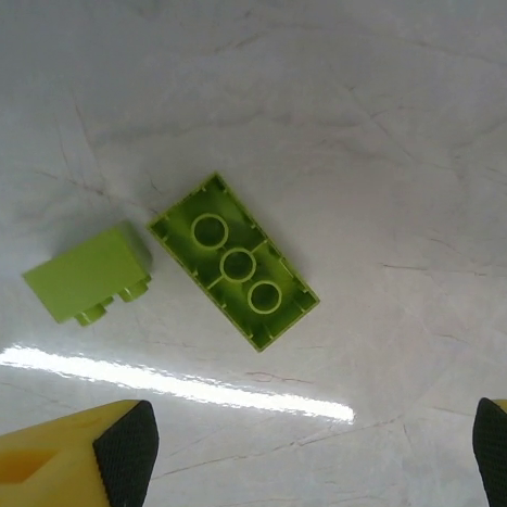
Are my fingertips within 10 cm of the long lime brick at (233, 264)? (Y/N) Y
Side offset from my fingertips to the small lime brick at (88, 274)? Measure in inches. Left 2.8 in
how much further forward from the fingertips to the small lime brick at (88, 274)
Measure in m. 0.052 m
